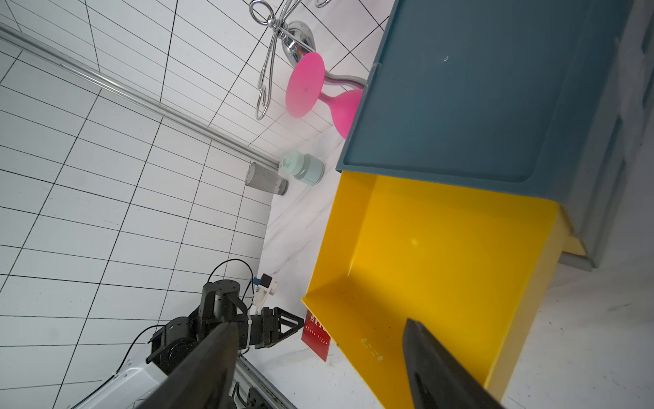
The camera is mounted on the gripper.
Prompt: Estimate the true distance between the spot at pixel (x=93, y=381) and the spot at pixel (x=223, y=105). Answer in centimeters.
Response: 81.2 cm

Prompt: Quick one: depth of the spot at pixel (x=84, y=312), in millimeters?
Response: 617 mm

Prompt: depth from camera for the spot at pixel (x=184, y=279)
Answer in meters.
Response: 0.791 m

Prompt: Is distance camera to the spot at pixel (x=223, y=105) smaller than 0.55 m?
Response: no

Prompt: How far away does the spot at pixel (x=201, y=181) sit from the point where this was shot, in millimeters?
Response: 878 mm

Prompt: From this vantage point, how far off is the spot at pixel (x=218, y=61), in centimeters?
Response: 59.5 cm

